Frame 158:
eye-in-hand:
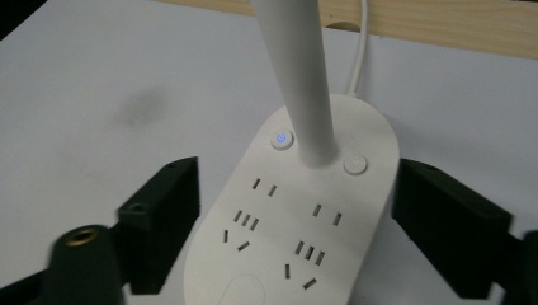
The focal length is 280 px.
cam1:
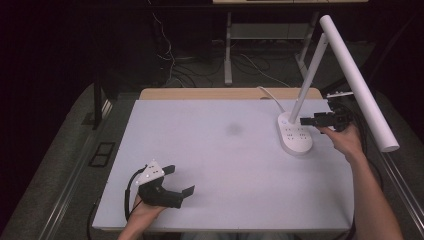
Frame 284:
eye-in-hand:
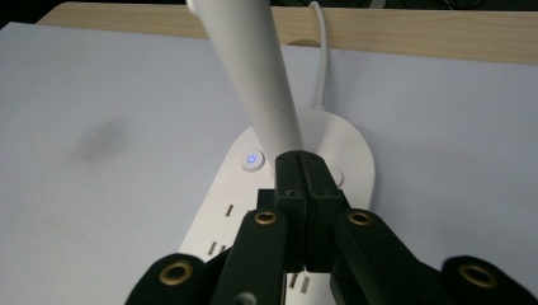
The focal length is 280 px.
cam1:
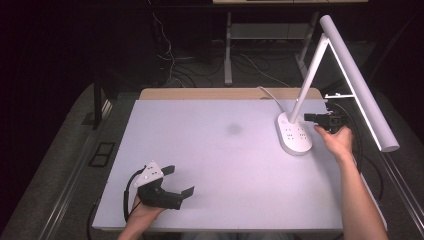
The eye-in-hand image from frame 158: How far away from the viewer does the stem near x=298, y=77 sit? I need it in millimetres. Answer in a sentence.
Its depth is about 113 mm.

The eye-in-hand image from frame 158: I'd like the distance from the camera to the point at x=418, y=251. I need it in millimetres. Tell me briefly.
Looks like 172 mm.

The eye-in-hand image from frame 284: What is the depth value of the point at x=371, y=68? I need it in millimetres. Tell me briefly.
244 mm or so.

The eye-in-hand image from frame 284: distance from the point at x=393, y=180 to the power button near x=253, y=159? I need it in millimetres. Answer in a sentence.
I get 97 mm.

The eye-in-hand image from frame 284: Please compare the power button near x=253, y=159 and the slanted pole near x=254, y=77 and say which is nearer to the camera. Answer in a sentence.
The slanted pole is closest.

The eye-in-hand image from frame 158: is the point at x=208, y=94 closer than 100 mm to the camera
nope

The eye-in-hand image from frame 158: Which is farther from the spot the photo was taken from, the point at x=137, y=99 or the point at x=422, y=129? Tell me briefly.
Looks like the point at x=137, y=99.

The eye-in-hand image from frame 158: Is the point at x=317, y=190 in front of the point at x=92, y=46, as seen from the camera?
yep

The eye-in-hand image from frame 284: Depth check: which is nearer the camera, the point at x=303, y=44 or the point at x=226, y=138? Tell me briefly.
The point at x=226, y=138, I think.

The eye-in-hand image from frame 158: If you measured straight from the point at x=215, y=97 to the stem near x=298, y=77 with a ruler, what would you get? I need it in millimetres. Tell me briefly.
Roughly 182 mm.

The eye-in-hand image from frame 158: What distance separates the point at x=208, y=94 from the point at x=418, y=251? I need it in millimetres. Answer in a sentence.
I get 228 mm.

